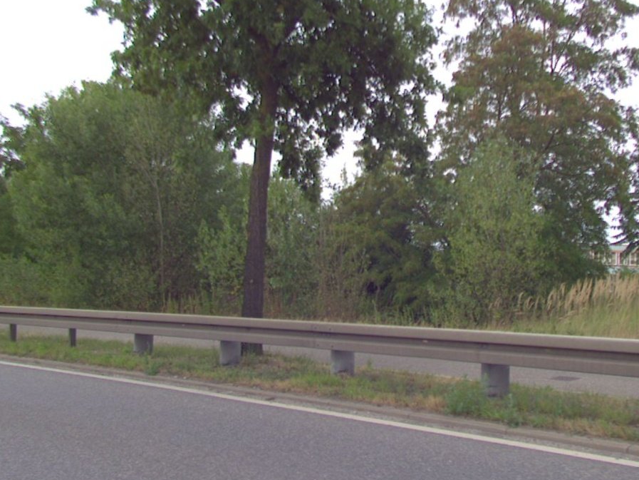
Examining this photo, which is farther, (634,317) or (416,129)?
(634,317)

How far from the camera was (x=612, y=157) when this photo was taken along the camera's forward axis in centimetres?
1982

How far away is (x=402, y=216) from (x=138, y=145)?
8.16 meters

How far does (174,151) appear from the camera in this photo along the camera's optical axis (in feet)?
69.8

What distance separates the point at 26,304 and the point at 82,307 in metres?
6.63

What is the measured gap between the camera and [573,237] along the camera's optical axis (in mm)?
22274

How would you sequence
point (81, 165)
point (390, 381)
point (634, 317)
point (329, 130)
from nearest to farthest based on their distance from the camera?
1. point (390, 381)
2. point (329, 130)
3. point (634, 317)
4. point (81, 165)

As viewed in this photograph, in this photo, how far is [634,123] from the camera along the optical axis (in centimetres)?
2513

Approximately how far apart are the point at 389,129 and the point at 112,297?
1279cm

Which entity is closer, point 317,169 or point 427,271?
point 317,169

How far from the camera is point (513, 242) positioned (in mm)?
15973

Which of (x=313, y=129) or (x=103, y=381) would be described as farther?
(x=313, y=129)

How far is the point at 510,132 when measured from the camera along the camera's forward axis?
1940cm

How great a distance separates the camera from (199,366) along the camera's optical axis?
38.1 feet

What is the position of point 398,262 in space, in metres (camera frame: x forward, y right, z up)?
(24.15, 2.71, -0.77)

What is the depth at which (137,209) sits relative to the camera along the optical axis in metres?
21.1

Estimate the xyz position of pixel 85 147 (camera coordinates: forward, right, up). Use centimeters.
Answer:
(2018, -645, 247)

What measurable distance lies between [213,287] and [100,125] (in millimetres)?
5690

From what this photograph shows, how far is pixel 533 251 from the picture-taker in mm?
16251

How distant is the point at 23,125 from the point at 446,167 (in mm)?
21136

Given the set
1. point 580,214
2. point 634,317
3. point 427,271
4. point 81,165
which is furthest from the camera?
point 580,214

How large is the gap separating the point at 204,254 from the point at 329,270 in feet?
19.2

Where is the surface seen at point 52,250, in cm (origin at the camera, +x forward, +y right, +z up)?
(2209, -804, -33)
